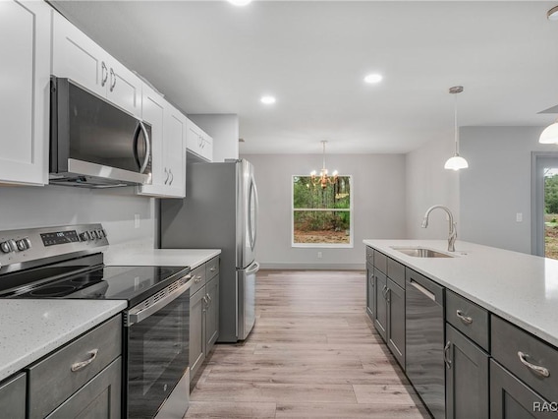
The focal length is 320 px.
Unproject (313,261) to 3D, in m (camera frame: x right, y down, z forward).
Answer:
(0.74, 1.09, 6.78)

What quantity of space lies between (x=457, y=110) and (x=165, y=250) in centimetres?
358

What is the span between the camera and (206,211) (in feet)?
10.2

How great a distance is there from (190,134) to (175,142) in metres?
0.39

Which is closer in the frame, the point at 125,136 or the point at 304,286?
the point at 125,136

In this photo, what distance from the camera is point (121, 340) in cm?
132

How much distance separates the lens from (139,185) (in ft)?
7.19

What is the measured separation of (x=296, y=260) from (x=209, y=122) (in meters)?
3.71

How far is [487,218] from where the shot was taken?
4.45 metres

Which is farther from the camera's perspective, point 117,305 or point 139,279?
point 139,279

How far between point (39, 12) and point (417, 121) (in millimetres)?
4045

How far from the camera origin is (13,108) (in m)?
1.23

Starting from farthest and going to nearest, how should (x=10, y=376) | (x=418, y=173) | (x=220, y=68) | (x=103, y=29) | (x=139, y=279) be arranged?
(x=418, y=173)
(x=220, y=68)
(x=103, y=29)
(x=139, y=279)
(x=10, y=376)

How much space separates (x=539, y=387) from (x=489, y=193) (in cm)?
417

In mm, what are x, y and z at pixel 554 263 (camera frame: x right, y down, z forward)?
(1832, 356, 2074)

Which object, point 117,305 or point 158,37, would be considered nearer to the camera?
point 117,305

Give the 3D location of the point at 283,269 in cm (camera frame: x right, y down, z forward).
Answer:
(10, 124, 676)

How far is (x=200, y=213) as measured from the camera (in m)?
3.11

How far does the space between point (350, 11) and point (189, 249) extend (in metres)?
2.31

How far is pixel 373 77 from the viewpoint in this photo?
2814 mm

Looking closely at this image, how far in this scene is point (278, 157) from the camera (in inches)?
270

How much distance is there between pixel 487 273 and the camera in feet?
5.80

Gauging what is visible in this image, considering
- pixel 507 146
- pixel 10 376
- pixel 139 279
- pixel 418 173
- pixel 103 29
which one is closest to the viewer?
pixel 10 376
